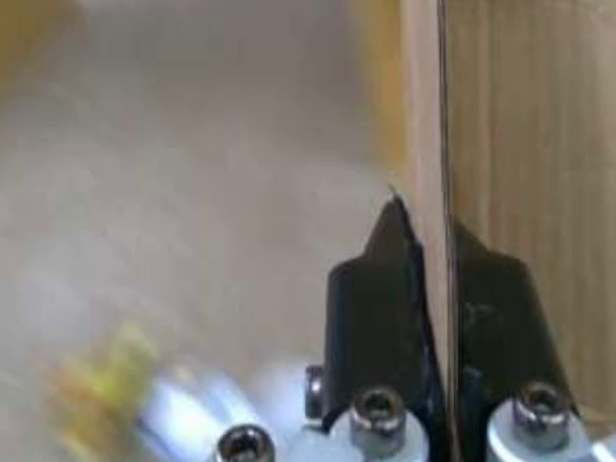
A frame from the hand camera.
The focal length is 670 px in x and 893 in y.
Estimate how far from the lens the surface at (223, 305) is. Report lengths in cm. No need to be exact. 66 cm.
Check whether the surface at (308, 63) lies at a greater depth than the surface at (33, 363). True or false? True.
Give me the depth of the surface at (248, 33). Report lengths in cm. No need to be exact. 101 cm.
